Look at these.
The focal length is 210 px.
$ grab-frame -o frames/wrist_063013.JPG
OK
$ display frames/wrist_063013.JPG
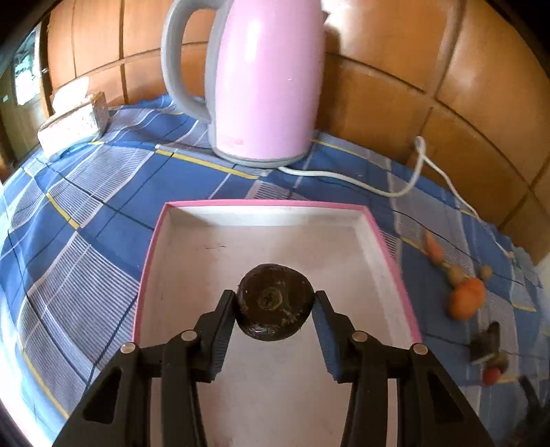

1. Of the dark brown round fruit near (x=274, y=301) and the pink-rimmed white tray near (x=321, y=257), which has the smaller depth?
The dark brown round fruit.
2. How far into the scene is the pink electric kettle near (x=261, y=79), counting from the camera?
~17.1 cm.
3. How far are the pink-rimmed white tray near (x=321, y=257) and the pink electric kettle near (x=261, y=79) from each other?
~18.8 cm.
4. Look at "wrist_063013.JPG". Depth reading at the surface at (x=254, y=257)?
~17.3 cm.
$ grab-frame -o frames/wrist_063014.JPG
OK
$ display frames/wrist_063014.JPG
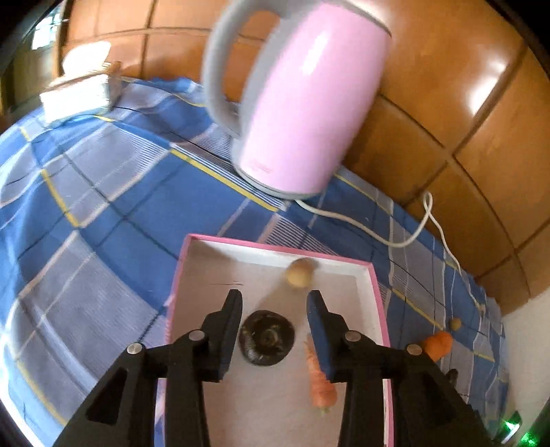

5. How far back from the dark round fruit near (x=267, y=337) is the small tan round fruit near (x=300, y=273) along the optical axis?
~4.7 cm.
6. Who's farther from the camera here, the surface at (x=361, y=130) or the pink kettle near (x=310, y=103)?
The surface at (x=361, y=130).
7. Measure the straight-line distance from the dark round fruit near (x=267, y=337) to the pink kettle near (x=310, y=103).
~20.4 cm.
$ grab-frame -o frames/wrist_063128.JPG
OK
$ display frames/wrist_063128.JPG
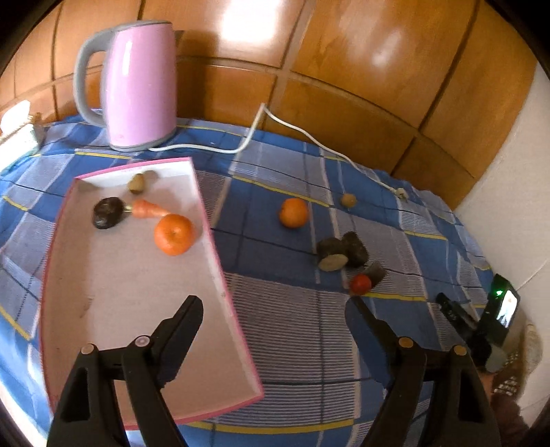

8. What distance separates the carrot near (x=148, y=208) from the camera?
~21.3 cm.
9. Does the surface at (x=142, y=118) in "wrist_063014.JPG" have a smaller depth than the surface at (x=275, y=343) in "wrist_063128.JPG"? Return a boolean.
False
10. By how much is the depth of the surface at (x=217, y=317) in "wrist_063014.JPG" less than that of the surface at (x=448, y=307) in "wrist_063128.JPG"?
13.7 cm.
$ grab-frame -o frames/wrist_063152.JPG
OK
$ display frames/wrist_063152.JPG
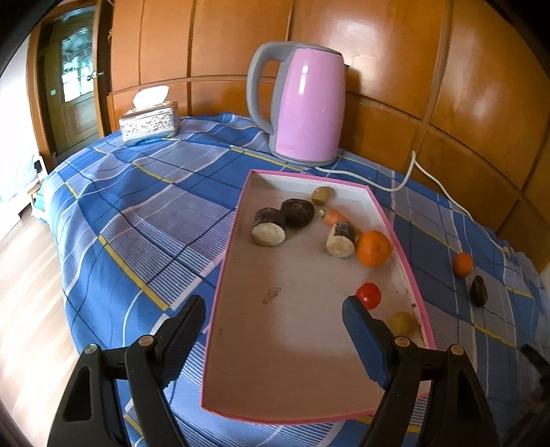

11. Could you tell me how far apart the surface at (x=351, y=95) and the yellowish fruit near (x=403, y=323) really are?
~51.5 cm.
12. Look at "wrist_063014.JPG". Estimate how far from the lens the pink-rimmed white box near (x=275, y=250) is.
~18.4 cm.
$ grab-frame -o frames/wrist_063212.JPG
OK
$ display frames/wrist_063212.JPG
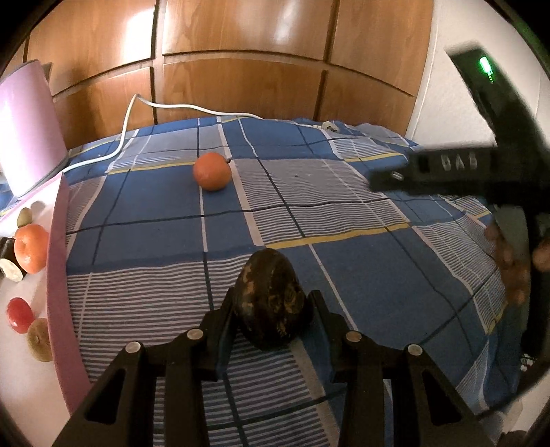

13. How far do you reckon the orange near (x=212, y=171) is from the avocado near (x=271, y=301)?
~14.2 cm.
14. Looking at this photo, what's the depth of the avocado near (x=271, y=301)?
~8.9 cm.
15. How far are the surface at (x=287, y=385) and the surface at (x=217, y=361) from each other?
~4.5 cm.
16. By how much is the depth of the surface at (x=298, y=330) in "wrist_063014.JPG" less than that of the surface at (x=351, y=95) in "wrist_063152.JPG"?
23.9 cm.
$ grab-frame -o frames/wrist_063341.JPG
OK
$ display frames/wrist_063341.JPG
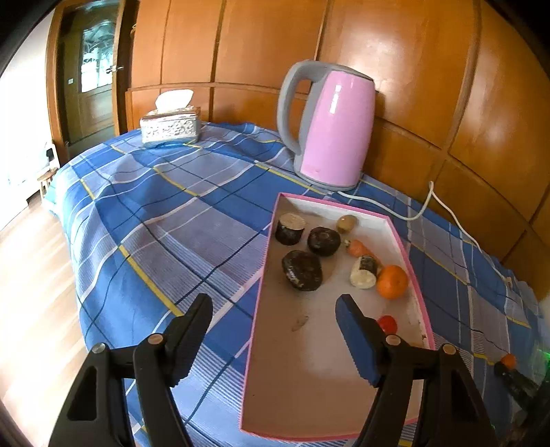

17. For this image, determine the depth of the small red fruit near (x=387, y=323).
~17.9 cm.
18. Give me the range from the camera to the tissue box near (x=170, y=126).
~46.5 cm.
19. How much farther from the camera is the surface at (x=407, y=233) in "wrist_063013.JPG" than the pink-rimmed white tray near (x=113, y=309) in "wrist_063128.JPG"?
7.8 cm.
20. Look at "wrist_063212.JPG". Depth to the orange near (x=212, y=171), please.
~18.3 cm.
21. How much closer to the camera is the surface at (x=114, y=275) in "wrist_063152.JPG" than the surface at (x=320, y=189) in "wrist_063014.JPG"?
9.0 cm.
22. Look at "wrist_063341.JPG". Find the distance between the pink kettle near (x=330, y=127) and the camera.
~32.5 cm.
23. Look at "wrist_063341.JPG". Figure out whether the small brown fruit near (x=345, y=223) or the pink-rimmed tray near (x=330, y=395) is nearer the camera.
The pink-rimmed tray.
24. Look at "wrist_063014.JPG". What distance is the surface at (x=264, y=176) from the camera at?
~23.6 cm.
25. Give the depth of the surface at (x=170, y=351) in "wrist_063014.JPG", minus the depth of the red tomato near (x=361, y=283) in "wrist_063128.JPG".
-17.3 cm.
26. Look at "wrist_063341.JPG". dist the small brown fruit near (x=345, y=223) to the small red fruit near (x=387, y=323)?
~16.1 cm.
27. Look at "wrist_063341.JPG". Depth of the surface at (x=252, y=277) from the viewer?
~23.1 cm.
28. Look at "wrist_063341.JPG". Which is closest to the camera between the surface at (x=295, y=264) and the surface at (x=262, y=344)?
The surface at (x=262, y=344).
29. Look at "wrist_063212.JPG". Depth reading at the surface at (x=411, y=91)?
~46.1 cm.
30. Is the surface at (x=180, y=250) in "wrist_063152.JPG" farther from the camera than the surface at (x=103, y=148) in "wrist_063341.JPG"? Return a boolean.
False
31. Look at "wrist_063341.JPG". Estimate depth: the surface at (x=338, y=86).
~27.6 cm.
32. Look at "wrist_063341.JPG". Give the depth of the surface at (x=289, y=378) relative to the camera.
~15.4 cm.
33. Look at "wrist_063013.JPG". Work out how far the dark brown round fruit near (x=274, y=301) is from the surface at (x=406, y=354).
~6.8 cm.
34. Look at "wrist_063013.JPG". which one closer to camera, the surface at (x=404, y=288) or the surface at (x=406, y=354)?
The surface at (x=406, y=354).
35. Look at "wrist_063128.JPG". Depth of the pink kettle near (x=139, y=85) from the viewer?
~21.4 cm.
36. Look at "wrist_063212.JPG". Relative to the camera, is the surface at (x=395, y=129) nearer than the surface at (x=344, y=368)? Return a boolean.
False
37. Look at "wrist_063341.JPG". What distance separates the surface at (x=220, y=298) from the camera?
~20.5 cm.
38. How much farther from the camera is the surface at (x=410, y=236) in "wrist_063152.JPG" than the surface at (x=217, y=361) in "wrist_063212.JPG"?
22.4 cm.
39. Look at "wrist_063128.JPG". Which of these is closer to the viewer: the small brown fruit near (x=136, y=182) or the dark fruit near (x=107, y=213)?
The dark fruit.
